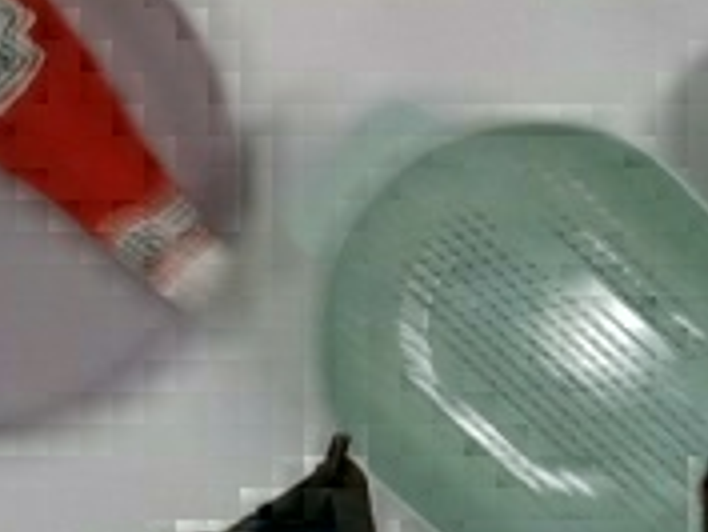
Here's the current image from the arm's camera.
how far is point (646, 30) from the strainer at (590, 378) in real life
No need to be exact. Reply in plain English. Answer: In the real scene, the strainer at (590, 378) and point (646, 30) are separated by 0.17m, point to point.
need distance point (574, 438) to point (122, 42)
No need to be exact. Reply in plain English. Answer: The real-world distance between point (574, 438) and point (122, 42) is approximately 0.27m.
What is the direct line distance between point (150, 510) and point (370, 402)? No need to be exact. Reply in plain English. Answer: From point (150, 510) to point (370, 402) it is 0.12m.
The strainer at (590, 378) is how far from the camera? No need to be exact. Reply in plain English. Answer: The estimated depth of the strainer at (590, 378) from the camera is 0.55m.
Estimate the camera's range to point (122, 42). No need to be exact. Reply in plain English. Answer: The distance from the camera to point (122, 42) comes out to 0.56m.
Where along the depth axis is point (306, 366), counting from the camera? No need to be exact. Reply in plain English. Answer: The distance from the camera to point (306, 366) is 0.57m.
how far away is point (150, 510) from the camera in this shot
No need to be exact. Reply in plain English. Answer: From the lens, point (150, 510) is about 0.57m away.
